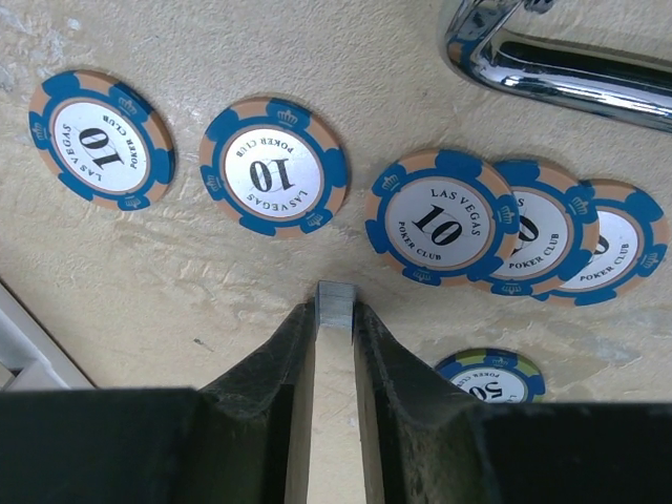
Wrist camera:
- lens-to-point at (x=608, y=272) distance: 12.3 centimetres
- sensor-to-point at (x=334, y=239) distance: 13.4 centimetres
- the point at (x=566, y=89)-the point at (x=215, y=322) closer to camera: the point at (x=566, y=89)
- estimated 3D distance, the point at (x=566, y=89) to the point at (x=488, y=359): 9.1 centimetres
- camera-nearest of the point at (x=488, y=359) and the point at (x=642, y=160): the point at (x=642, y=160)
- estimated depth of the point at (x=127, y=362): 18.9 centimetres
